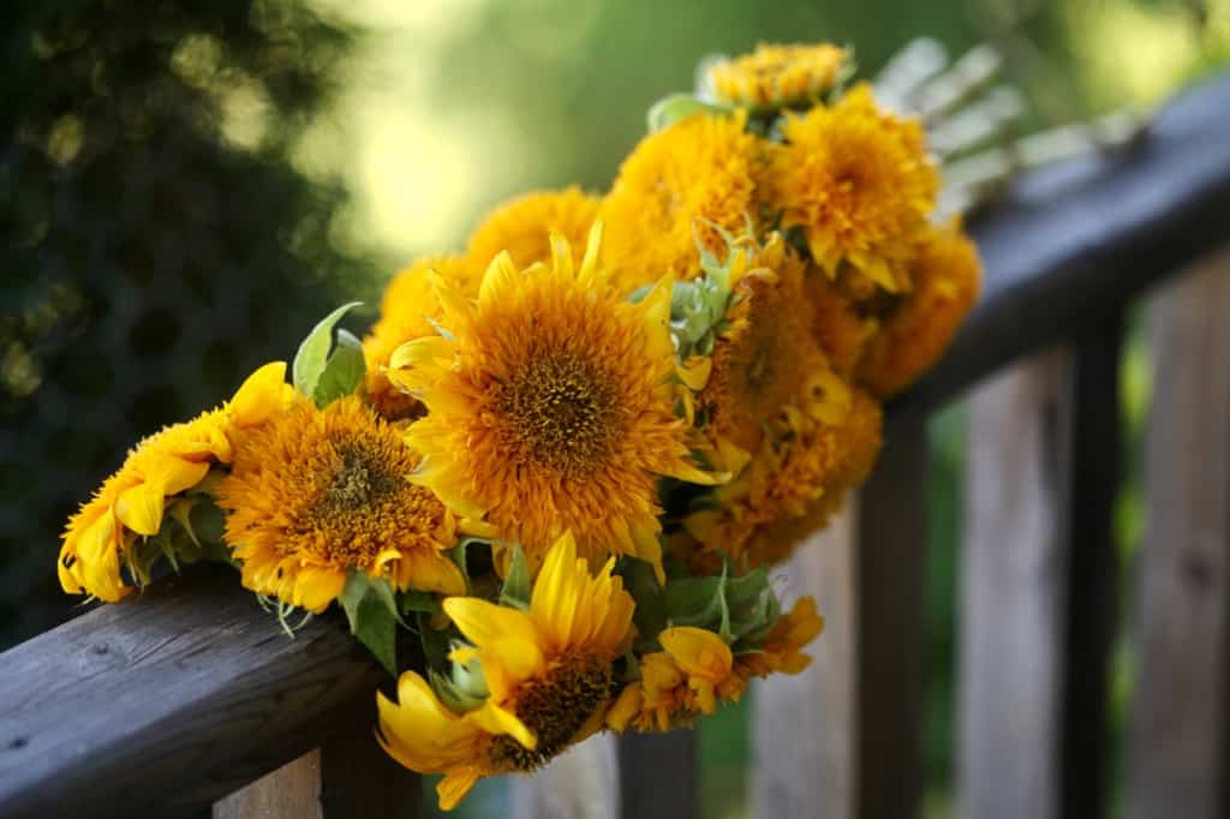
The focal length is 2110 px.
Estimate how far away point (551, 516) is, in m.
0.766
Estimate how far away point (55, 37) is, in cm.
93.9
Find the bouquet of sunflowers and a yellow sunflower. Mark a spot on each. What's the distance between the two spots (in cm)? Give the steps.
Bouquet of sunflowers: at (581, 425), depth ≈ 77.1 cm
Yellow sunflower: at (550, 406), depth ≈ 76.7 cm
Difference across the image ≈ 1.4 cm
Depth difference = 77.1 − 76.7 = 0.4 cm
Total distance = √(difference across the image² + depth difference²) = √(1.4² + 0.4²) = 1.5 cm
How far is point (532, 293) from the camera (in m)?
0.771
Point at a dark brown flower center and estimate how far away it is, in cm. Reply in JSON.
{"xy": [554, 711], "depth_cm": 75.0}
